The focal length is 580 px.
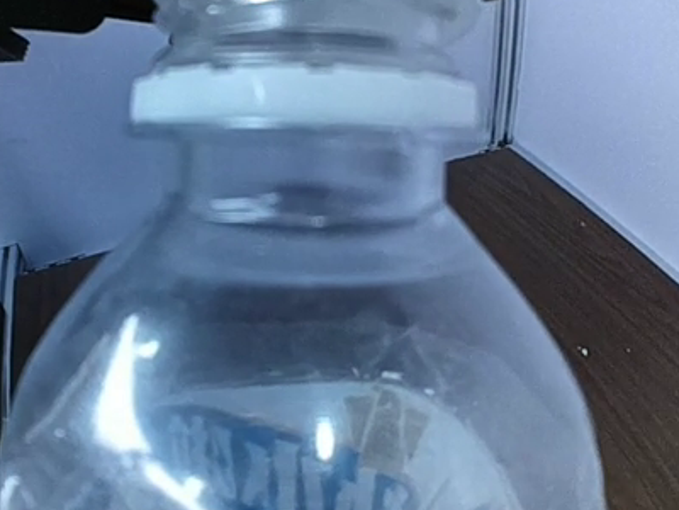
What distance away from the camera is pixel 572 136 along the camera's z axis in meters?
0.732

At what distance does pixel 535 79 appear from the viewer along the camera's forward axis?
76.7 centimetres

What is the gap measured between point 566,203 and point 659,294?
187mm

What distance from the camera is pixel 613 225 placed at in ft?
2.203

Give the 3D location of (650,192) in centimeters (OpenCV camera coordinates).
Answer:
(37.8, -7.2, 62.6)

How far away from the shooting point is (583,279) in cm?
59.4

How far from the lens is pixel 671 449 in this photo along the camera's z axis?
421 millimetres

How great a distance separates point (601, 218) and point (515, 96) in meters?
0.245

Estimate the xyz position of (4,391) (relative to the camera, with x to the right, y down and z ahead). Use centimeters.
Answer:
(-31.9, 13.4, 47.8)

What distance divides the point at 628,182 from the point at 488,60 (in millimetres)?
279

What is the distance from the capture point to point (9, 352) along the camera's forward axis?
51.9 centimetres

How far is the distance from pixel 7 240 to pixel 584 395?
685 millimetres

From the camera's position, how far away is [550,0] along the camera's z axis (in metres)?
0.688

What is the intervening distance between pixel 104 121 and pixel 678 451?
68.5cm

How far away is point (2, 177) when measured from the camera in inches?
24.03

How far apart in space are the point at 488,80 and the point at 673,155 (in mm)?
322

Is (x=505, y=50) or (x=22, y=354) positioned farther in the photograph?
(x=505, y=50)

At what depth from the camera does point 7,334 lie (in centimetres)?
54.2

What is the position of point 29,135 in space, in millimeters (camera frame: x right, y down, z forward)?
(-361, -140, 596)
